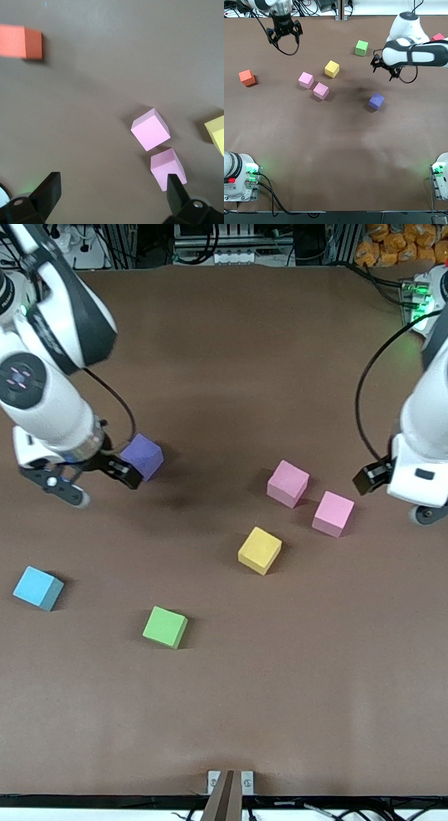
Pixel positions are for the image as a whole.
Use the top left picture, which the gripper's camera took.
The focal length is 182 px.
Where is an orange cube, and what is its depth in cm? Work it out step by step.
Location: (19, 41)
Opposite edges: (17, 57), (21, 25)
Span in the image = √((21 − 17)² + (57 − 25)²) = 32 px
True span ≈ 6.5 cm
Distance from the camera = focal length × true span ÷ span in the image = 182 × 6.5 ÷ 32 = 37.0 cm
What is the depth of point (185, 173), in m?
0.46
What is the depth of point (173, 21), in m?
0.37
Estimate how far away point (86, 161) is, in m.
0.49
